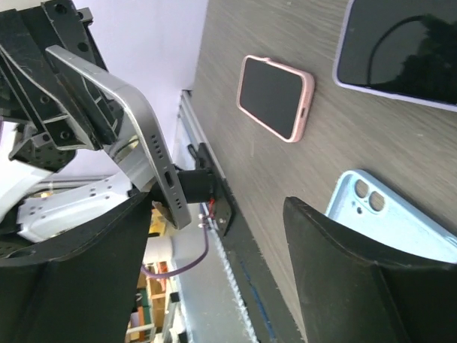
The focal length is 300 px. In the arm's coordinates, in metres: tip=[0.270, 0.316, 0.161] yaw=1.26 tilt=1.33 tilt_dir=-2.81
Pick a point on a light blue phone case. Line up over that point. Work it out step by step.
Light blue phone case: pixel (400, 227)
Where the gripper would land: (410, 194)
Gap right in the picture ≈ -0.007 m
Gap up in the picture ≈ -0.025 m
Picture right, in the arm's axes = (cos(yaw), sin(yaw)) = (cos(1.26), sin(1.26)) = (0.306, 0.952)
Picture up, in the arm's axes = (-sin(yaw), cos(yaw)) = (-0.952, 0.306)
Move = gap right · picture right + gap up · picture up = -0.007 · (0.306, 0.952) + (-0.025) · (-0.952, 0.306) = (0.022, -0.014) m
Target = tip + move = (0.270, 0.316) + (0.022, -0.014) = (0.292, 0.302) m
Distance to move = √(0.022² + (-0.014)²) = 0.026 m
Lined up already (within 0.02 m)? 0.026 ≥ 0.02, so no
